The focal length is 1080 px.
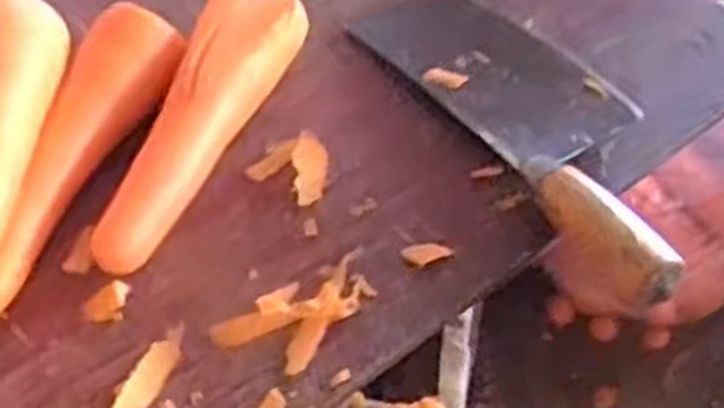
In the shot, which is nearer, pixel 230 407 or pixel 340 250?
pixel 230 407

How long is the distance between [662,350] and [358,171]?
0.407 metres

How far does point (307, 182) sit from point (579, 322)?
38.2cm

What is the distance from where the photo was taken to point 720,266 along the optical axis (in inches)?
32.60

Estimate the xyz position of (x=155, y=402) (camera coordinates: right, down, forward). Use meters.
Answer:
(-0.093, 0.090, 0.494)

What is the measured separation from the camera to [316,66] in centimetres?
63.2

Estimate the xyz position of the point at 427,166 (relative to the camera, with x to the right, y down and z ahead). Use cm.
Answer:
(3.6, -2.0, 58.0)

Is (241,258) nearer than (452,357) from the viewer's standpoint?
Yes

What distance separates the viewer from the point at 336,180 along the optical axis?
575 millimetres

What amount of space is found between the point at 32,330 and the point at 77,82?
132 millimetres

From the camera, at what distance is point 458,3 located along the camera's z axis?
667mm

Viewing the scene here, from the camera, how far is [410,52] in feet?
2.082

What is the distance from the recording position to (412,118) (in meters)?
0.603

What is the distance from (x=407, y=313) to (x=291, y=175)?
0.351 ft

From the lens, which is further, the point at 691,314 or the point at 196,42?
the point at 691,314

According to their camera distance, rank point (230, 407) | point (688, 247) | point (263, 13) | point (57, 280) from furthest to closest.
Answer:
point (688, 247) → point (263, 13) → point (57, 280) → point (230, 407)

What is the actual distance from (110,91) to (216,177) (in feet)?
0.228

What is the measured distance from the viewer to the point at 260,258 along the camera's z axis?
54.5 centimetres

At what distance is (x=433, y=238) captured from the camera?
1.793 ft

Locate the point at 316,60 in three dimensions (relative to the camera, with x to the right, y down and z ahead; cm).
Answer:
(-2.6, -8.3, 63.4)

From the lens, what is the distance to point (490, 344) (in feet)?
2.951

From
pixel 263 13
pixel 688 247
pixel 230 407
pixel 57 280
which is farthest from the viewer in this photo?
pixel 688 247

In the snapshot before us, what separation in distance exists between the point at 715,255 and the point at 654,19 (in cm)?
25.8
